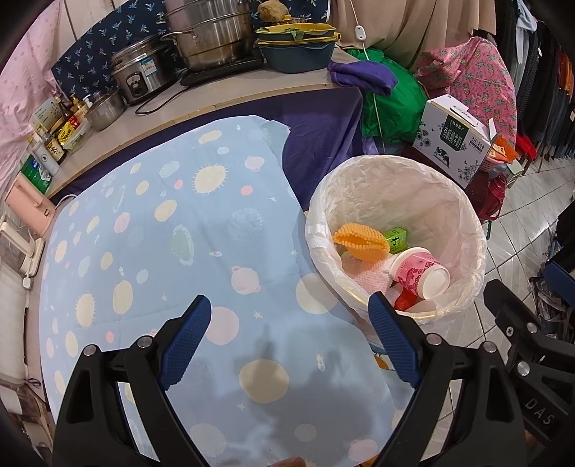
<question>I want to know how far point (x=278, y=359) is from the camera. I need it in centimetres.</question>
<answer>21 centimetres.</answer>
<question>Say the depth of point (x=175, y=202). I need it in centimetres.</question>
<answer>34 centimetres.</answer>
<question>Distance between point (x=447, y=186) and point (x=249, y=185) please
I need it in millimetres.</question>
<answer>318 millimetres.</answer>
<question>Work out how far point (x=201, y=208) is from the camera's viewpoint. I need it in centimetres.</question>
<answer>33 centimetres.</answer>
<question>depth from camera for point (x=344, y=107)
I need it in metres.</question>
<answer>0.63 metres.</answer>
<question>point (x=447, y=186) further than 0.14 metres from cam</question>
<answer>Yes.</answer>
